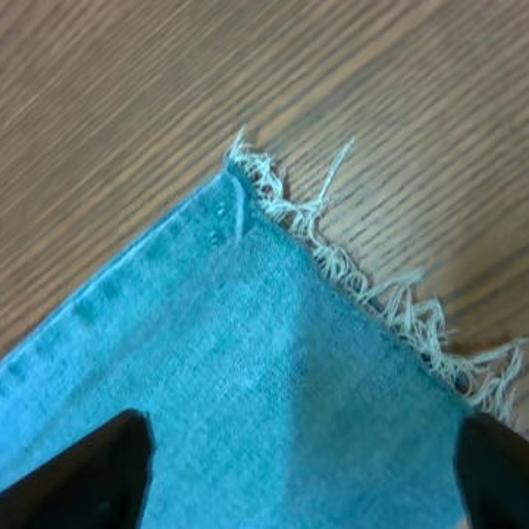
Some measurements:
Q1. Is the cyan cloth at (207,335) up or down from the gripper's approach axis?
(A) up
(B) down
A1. B

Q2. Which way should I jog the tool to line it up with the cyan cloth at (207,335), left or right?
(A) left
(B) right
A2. A

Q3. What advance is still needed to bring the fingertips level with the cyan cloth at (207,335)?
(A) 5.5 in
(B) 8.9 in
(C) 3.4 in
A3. C

